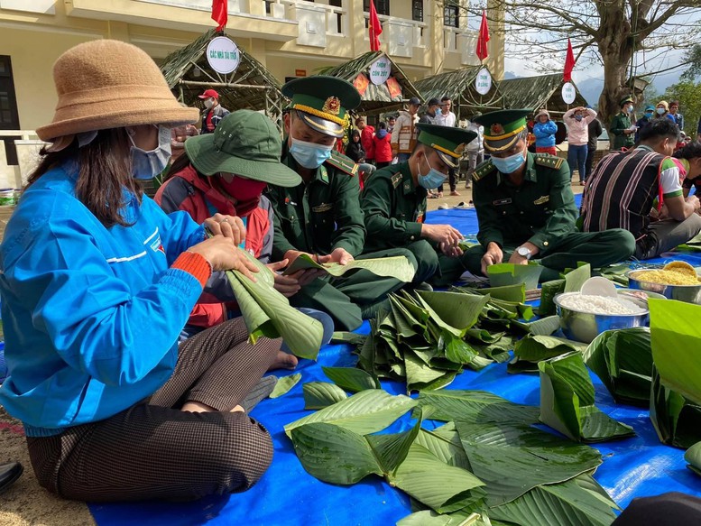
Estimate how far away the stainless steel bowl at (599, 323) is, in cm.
219.1
